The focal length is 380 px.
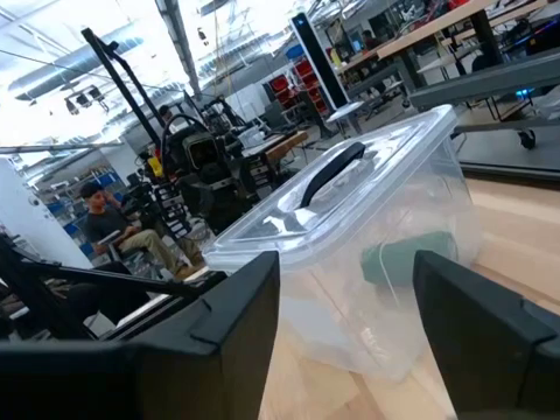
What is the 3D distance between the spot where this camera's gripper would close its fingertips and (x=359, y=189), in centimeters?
19.4

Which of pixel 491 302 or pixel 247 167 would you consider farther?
pixel 247 167

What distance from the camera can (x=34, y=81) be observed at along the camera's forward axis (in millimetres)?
4209

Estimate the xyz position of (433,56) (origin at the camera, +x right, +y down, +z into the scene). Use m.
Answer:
(0.844, -0.843, 2.002)

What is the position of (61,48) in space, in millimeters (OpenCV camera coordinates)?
(-2249, -1672, 4063)

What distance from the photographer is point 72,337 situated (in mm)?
719

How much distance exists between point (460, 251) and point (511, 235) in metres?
0.071

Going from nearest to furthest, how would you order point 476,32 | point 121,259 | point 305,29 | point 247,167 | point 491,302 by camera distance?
point 491,302
point 247,167
point 476,32
point 305,29
point 121,259

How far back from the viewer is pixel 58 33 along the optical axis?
3.906 m

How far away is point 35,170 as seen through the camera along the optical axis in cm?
414.2

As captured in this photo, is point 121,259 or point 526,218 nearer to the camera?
point 526,218

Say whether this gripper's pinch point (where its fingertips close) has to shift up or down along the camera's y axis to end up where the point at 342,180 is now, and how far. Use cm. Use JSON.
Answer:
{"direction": "up", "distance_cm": 4.7}

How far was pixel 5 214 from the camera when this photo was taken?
3686 millimetres

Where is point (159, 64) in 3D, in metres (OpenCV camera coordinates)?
(-1.360, -1.653, 4.396)

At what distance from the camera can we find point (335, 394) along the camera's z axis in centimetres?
33.1

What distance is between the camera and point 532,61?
1371 millimetres

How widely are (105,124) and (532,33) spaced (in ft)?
14.180

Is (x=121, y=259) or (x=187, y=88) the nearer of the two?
(x=121, y=259)

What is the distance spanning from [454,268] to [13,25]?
466.0 centimetres

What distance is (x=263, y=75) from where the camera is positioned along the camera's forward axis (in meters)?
4.804

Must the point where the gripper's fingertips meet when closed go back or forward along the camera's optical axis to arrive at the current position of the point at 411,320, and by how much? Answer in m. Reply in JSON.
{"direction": "forward", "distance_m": 0.206}

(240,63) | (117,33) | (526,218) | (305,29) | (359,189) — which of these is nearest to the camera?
(359,189)

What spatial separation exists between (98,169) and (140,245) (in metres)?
1.856

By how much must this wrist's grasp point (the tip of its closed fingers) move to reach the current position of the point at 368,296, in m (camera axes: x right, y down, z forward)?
(0.050, 0.050, 0.183)

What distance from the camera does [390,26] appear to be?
174.50 inches

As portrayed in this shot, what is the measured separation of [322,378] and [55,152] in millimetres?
4651

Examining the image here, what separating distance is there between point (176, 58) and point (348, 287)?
4.725m
